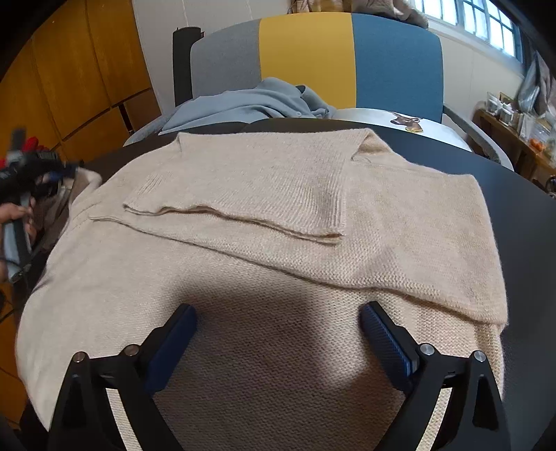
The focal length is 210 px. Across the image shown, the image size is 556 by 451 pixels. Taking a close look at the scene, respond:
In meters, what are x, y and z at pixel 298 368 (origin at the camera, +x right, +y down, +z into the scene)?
(0.010, 0.059, 0.086)

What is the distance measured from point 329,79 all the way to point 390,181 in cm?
73.9

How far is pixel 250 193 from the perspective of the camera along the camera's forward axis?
162mm

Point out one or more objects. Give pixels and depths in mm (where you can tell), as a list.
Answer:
- dark round table (520, 215)
- blue-grey garment (250, 104): 592 mm
- deer sticker (407, 122): 477 mm
- cluttered shelf (520, 132)
- beige knit sweater (278, 250): 127 mm

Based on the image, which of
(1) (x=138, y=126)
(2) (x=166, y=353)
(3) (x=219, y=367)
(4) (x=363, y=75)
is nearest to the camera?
(2) (x=166, y=353)

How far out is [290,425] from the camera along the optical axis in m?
0.067

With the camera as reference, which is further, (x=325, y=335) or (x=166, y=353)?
(x=325, y=335)

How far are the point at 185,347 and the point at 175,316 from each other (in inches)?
0.63

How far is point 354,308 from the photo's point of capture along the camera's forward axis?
103mm

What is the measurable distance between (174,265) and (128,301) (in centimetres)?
4.4

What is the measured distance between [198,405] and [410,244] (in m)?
0.151

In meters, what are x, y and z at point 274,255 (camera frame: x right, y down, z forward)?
(-0.002, 0.008, 0.124)

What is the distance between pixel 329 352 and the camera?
0.296 feet

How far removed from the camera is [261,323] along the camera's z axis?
104mm

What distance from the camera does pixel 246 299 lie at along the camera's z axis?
0.373 ft

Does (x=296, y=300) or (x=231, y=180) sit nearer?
(x=296, y=300)

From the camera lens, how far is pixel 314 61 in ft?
1.935

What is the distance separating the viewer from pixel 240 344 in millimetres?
96
